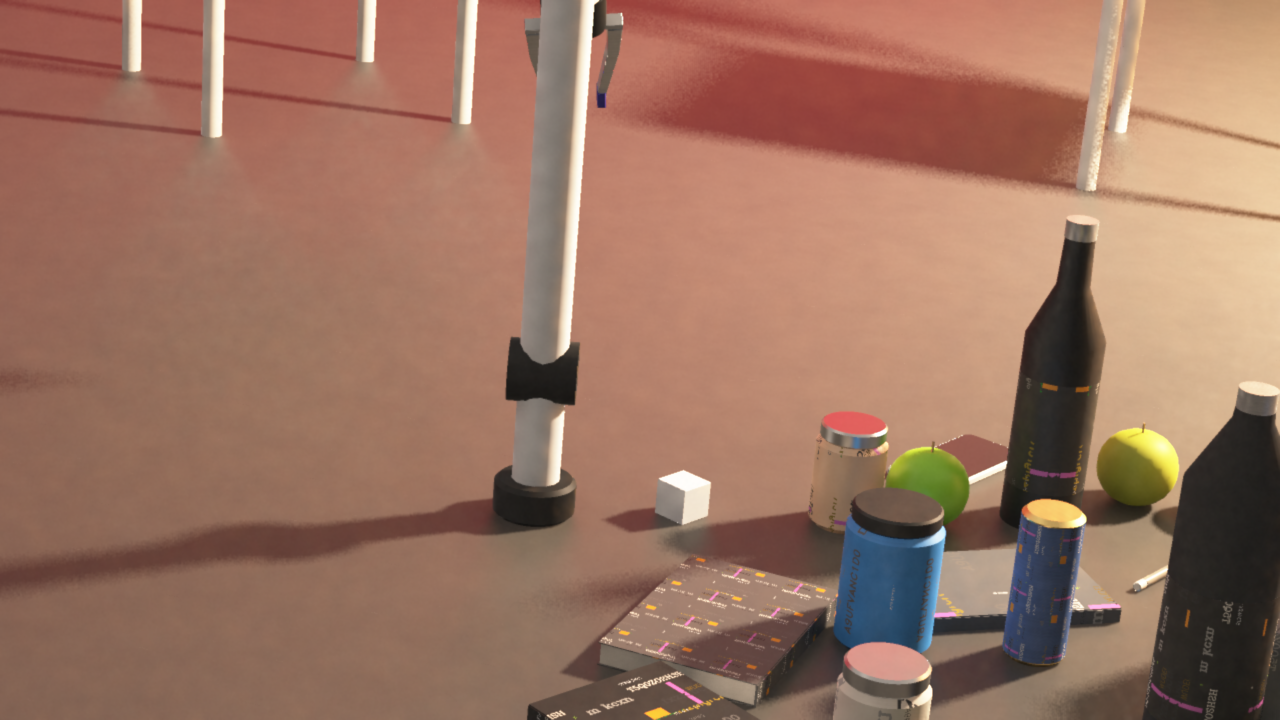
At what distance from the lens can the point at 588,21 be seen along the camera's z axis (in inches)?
81.44

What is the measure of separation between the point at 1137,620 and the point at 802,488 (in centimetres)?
37.3

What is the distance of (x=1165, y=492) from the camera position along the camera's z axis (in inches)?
93.66

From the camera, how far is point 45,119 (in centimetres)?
341.1

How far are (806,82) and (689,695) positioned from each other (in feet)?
7.265

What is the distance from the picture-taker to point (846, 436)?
2245 millimetres

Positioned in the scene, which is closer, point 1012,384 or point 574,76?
point 574,76

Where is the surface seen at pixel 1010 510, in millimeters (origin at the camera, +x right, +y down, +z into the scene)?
(353, 143, 2329)

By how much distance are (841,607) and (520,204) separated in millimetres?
1272

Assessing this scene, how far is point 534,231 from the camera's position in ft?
7.047

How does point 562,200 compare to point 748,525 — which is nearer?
point 562,200

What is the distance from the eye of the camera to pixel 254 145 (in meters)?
3.372

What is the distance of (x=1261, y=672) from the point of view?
6.123ft

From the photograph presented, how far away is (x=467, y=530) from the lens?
2221 mm

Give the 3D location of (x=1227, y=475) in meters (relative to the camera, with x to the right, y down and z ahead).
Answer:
(0.437, 0.086, 1.815)

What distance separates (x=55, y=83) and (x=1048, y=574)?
2070mm

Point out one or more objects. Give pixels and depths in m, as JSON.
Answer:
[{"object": "jar", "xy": [883, 684], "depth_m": 1.693}]

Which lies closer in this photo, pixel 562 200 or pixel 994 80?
pixel 562 200
